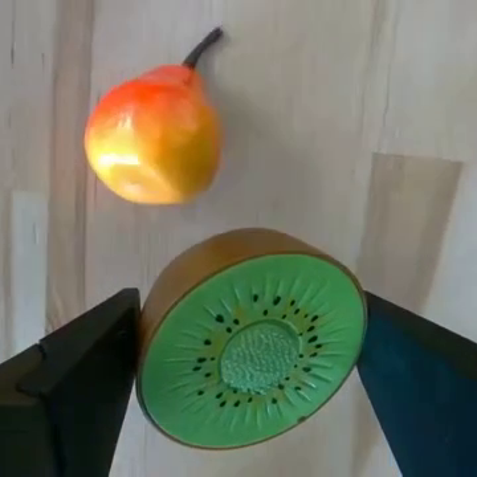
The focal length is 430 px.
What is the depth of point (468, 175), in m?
0.135
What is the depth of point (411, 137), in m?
0.130
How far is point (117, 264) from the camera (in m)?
0.123
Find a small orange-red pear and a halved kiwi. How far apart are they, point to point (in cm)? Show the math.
Small orange-red pear: at (153, 133), depth ≈ 9.3 cm
Halved kiwi: at (251, 337), depth ≈ 8.4 cm
Offset across the image ≈ 4.7 cm
Depth offset = 9.3 - 8.4 = 0.9 cm
Straight-line distance = sqrt(offset across the image^2 + depth offset^2) = sqrt(4.7^2 + 0.9^2) = 4.8 cm
